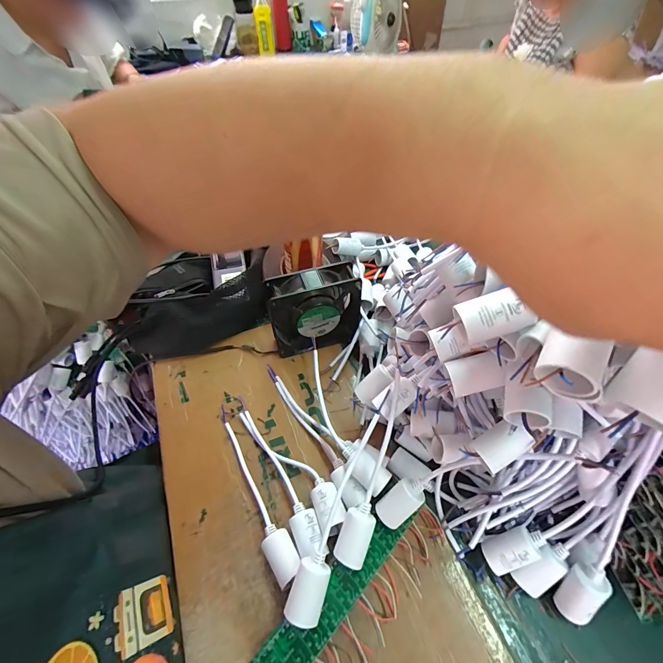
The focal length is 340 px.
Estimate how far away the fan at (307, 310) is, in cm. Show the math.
Edge pixels: (268, 314), (361, 295)
Physical size ≈ 12.9 cm
Size in the image = √((361 - 268)² + (314 - 295)²) = 95 px
Distance = focal length × physical size / size in the image = 340 × 12.9 / 95 = 46.2 cm
